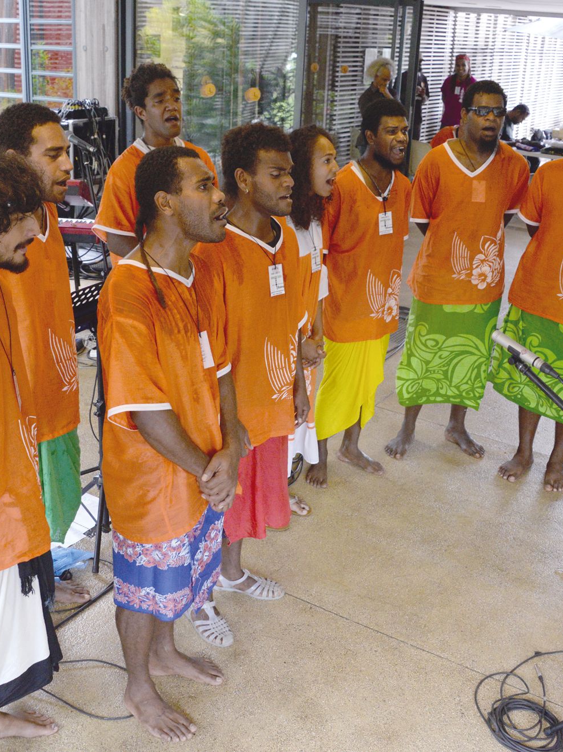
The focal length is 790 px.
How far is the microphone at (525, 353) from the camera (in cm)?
184.1
